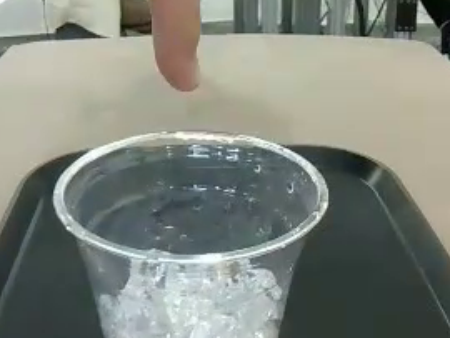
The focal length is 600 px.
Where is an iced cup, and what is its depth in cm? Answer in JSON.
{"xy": [190, 225], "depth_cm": 24.0}
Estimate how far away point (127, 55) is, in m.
0.73
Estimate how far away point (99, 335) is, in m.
0.30
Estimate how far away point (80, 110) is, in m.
0.57
